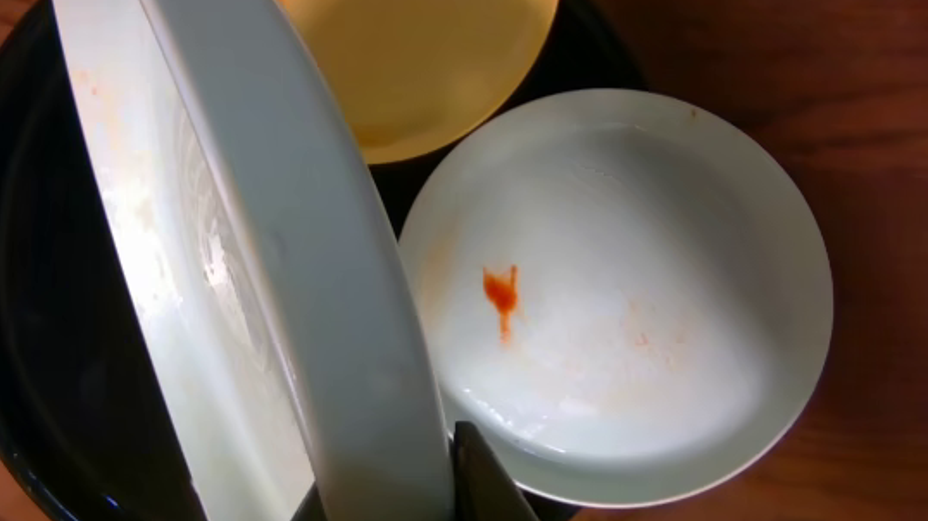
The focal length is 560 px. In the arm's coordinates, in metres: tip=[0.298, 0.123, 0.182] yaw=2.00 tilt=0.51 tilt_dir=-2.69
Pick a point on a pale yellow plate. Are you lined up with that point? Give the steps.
Pale yellow plate: pixel (421, 26)
Where the gripper would land: (394, 470)
Gap right in the picture ≈ 0.008 m
Gap up in the picture ≈ 0.169 m
Picture right, in the arm's axes = (cos(yaw), sin(yaw)) = (cos(2.00), sin(2.00)) = (-0.416, 0.909)
Picture up, in the arm's axes = (-sin(yaw), cos(yaw)) = (-0.909, -0.416)
Move = gap right × picture right + gap up × picture up = 0.008 × (-0.416, 0.909) + 0.169 × (-0.909, -0.416) = (-0.157, -0.063) m
Target = tip + move = (0.298, 0.123) + (-0.157, -0.063) = (0.141, 0.060) m
Distance to move = √((-0.157)² + (-0.063)²) = 0.169 m
Lined up (within 0.02 m)? 0.169 ≥ 0.02, so no
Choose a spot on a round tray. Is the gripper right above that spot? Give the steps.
Round tray: pixel (49, 352)
Where the gripper would land: (394, 470)
Gap right in the picture ≈ -0.182 m
Gap up in the picture ≈ 0.004 m
Picture right, in the arm's axes = (cos(yaw), sin(yaw)) = (cos(2.00), sin(2.00)) = (-0.416, 0.909)
Picture up, in the arm's axes = (-sin(yaw), cos(yaw)) = (-0.909, -0.416)
Move = gap right × picture right + gap up × picture up = -0.182 × (-0.416, 0.909) + 0.004 × (-0.909, -0.416) = (0.072, -0.167) m
Target = tip + move = (0.298, 0.123) + (0.072, -0.167) = (0.370, -0.044) m
Distance to move = √(0.072² + (-0.167)²) = 0.182 m
Lined up (within 0.02 m)? 0.182 ≥ 0.02, so no
